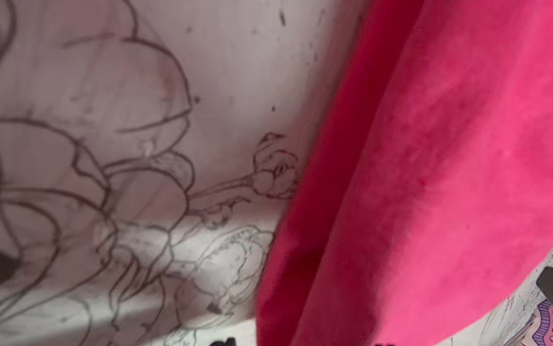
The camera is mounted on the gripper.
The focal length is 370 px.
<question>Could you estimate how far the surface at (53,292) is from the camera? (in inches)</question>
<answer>Close to 3 in.</answer>
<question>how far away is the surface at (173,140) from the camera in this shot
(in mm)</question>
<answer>I'd say 76 mm.</answer>
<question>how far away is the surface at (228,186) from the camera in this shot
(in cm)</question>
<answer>Somewhere near 9 cm.</answer>
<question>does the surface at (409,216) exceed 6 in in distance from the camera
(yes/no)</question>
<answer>No</answer>
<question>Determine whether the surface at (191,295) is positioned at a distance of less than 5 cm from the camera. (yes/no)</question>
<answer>No</answer>
